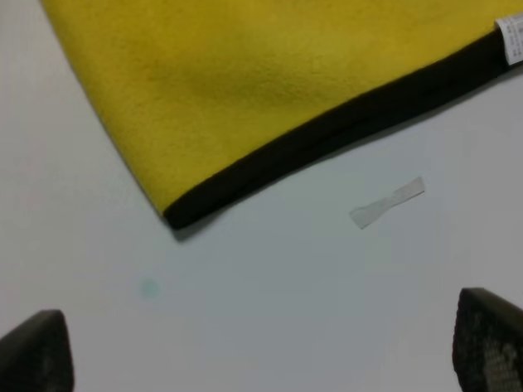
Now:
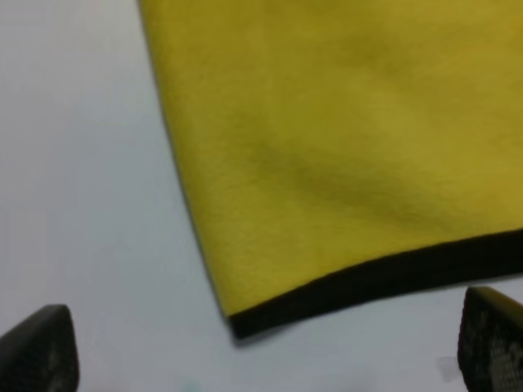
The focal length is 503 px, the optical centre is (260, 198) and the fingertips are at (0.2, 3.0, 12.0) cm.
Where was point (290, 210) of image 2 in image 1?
[194, 114]
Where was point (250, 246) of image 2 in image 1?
[166, 150]
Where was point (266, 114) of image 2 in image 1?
[151, 36]
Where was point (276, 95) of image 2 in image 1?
[156, 18]
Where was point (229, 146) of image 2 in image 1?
[127, 71]
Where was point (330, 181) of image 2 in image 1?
[219, 80]
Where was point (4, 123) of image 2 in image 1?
out of view
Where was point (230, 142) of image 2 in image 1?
[128, 67]
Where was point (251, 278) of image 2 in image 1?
[172, 175]
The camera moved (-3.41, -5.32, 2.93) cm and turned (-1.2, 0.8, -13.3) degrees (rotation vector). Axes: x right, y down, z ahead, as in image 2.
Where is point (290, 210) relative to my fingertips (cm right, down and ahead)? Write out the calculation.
In image 1: (194, 114)
Lens distortion: small
With the camera's turn undone = (194, 114) rotated by (1.2, -0.8, 13.3) degrees = (209, 89)
Shift in y = 89 - 210 = -121 px
Pixels from centre = 89 - 198 = -109 px
Depth = (focal length * move down - pixels from centre * move ahead) / shift = (503 * (-5.32) - (-109) * 2.93) / (-121) = (-2675.96 - (-319.37)) / (-121) = -2356.59 / (-121) = 19.5 cm
Right of the camera = (x - centre x) * depth / focal length = (290 - 260) * 19.5 / 503 = 1.2 cm
Down from the camera = (y - centre y) * depth / focal length = (210 - 198) * 19.5 / 503 = 0.5 cm
From the fingertips = (right, down, depth) - fingertips = (1.2, 0.5, 19.5) - (0.2, 3.0, 12.0) = (1.0, -2.5, 7.5) cm
If I closed now, would that point be between the fingertips? no
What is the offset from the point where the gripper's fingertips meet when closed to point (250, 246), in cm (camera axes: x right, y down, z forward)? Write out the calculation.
In image 1: (166, 150)
Lens distortion: small
With the camera's turn undone = (166, 150) rotated by (1.2, -0.8, 13.3) degrees = (173, 118)
Shift in y = 118 - 246 = -128 px
Pixels from centre = 118 - 198 = -80 px
Depth = (focal length * move down - pixels from centre * move ahead) / shift = (503 * (-5.32) - (-80) * 2.93) / (-128) = (-2675.96 - (-234.4)) / (-128) = -2441.56 / (-128) = 19.1 cm
Right of the camera = (x - centre x) * depth / focal length = (250 - 260) * 19.1 / 503 = -0.4 cm
Down from the camera = (y - centre y) * depth / focal length = (246 - 198) * 19.1 / 503 = 1.8 cm
From the fingertips = (right, down, depth) - fingertips = (-0.4, 1.8, 19.1) - (0.2, 3.0, 12.0) = (-0.6, -1.2, 7.1) cm
If I closed now, would that point be between the fingertips? no
